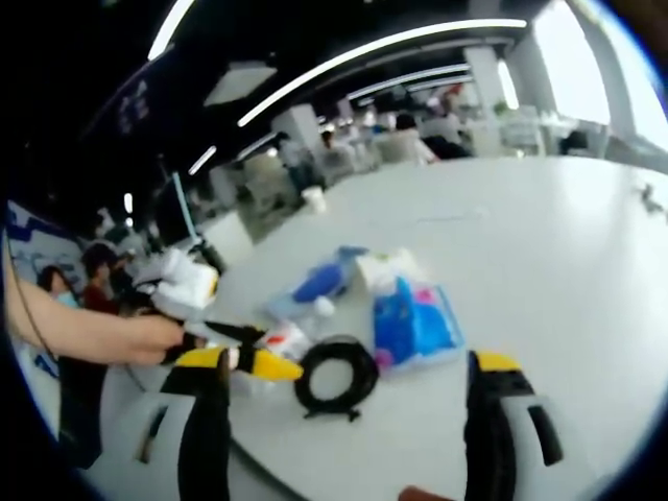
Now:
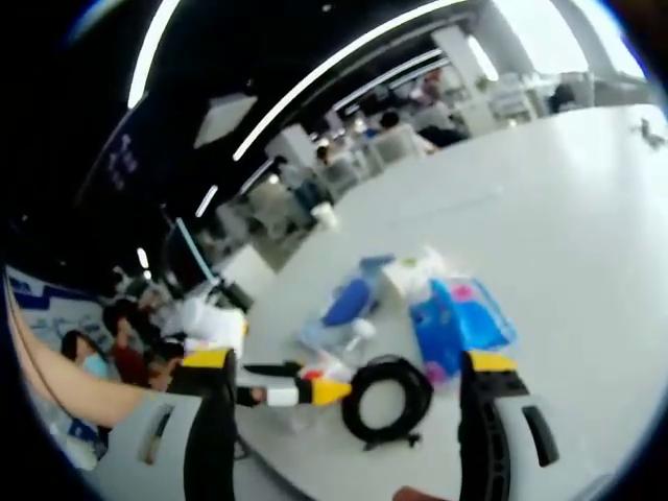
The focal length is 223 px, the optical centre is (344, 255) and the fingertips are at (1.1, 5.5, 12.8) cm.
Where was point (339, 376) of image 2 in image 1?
[298, 346]
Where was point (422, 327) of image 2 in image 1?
[380, 317]
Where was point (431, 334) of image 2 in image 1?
[387, 325]
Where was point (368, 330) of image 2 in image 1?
[331, 310]
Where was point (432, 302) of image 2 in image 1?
[394, 298]
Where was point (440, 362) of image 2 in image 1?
[391, 351]
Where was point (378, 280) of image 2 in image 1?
[350, 268]
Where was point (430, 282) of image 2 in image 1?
[397, 280]
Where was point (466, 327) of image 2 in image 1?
[419, 325]
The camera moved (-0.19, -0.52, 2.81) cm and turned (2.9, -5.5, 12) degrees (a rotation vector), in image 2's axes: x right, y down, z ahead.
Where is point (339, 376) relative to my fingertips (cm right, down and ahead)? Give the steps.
In image 1: (298, 346)
Lens distortion: too large to triangulate
Depth ≈ 24.2 cm
Right of the camera ≈ -0.6 cm
Down from the camera ≈ 14.6 cm
Offset = (right, down, depth) − fingertips = (-0.6, 14.6, 24.2) − (1.1, 5.5, 12.8) = (-1.7, 9.1, 11.4) cm
Between the fingers? no
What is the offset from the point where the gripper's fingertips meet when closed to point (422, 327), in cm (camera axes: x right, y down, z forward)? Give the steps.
In image 1: (380, 317)
Lens distortion: small
Without the rotation = (380, 317) rotated by (-2.9, 5.5, -12) degrees = (417, 319)
Disparity in y = 319 − 327 = -8 px, too small to triangulate
Depth ≈ 26.3 cm
Right of the camera ≈ 9.9 cm
Down from the camera ≈ 9.2 cm
Offset = (right, down, depth) − fingertips = (9.9, 9.2, 26.3) − (1.1, 5.5, 12.8) = (8.8, 3.7, 13.5) cm
Between the fingers? no
